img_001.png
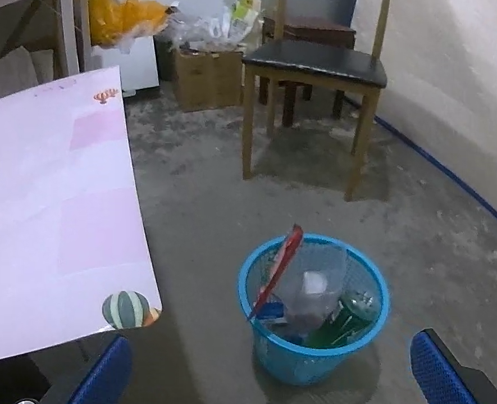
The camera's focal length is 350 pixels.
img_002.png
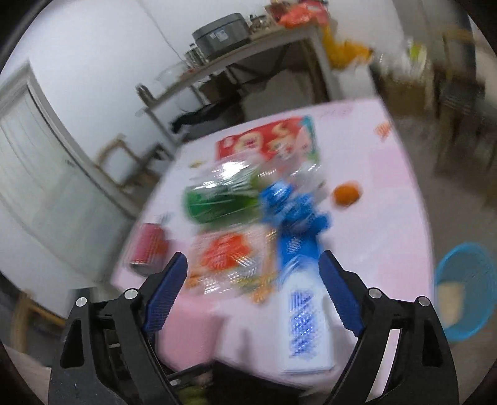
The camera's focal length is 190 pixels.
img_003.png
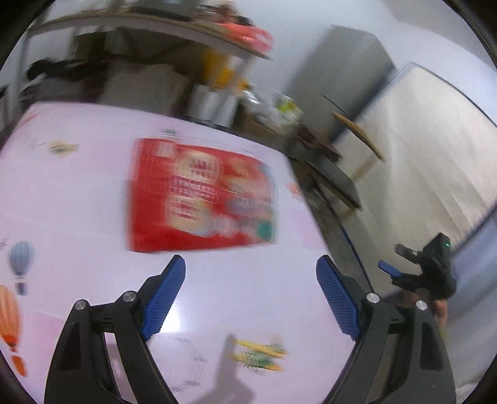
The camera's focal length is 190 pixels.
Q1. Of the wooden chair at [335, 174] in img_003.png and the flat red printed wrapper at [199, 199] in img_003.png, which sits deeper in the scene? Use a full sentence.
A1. Of the wooden chair at [335, 174] in img_003.png and the flat red printed wrapper at [199, 199] in img_003.png, the more distant from the viewpoint is the wooden chair.

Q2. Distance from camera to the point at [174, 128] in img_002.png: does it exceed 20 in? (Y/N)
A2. Y

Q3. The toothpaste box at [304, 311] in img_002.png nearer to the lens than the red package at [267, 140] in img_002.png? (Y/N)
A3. Y

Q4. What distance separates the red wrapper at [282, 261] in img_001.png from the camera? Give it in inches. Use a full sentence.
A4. Measured from the camera, the red wrapper at [282, 261] in img_001.png is 16.9 in away.

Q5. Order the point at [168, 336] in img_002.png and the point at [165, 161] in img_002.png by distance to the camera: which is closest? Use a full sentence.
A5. Weighing the point at [168, 336] in img_002.png against the point at [165, 161] in img_002.png for camera distance, the nearer is the point at [168, 336] in img_002.png.

